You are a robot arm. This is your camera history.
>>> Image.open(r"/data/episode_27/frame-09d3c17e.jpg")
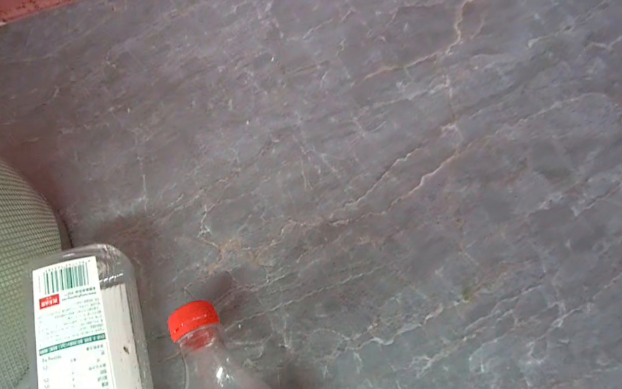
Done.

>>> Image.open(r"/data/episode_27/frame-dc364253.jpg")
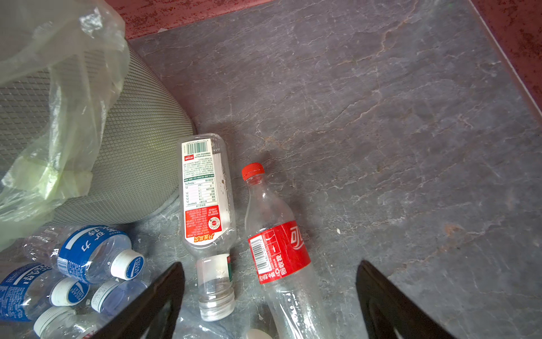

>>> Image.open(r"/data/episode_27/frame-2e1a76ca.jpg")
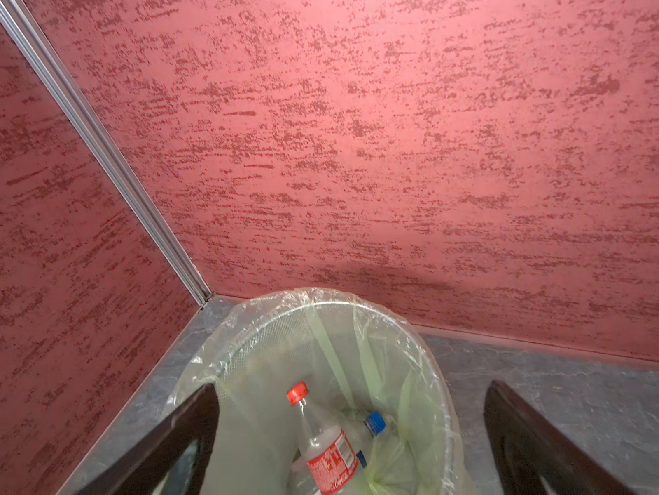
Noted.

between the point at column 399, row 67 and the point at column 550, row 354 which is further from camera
the point at column 550, row 354
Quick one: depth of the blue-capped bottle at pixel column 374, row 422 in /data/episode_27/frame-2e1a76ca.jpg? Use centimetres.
48.0 centimetres
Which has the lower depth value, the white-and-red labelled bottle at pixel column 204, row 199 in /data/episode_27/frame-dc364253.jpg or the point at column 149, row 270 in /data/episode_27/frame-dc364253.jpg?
the white-and-red labelled bottle at pixel column 204, row 199 in /data/episode_27/frame-dc364253.jpg
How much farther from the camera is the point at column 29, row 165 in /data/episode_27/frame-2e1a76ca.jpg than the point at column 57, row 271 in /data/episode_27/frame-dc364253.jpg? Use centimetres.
27.8 centimetres
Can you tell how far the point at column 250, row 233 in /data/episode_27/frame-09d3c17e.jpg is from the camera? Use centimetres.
32.5 centimetres
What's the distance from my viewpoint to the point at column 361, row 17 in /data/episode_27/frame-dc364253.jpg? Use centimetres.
34.5 centimetres
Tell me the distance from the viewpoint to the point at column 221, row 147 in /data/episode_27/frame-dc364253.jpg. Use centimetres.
25.7 centimetres
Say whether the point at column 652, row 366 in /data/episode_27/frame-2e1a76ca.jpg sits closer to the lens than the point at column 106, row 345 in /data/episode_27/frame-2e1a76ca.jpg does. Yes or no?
yes
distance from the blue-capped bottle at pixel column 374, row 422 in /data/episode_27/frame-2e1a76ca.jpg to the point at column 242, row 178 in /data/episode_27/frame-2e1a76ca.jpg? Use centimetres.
48.0 centimetres
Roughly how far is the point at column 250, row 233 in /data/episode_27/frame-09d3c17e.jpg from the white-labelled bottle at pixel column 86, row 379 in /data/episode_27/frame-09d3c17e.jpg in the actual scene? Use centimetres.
14.4 centimetres
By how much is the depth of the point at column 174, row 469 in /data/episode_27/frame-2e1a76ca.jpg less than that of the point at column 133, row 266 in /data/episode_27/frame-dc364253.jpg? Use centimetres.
16.2 centimetres
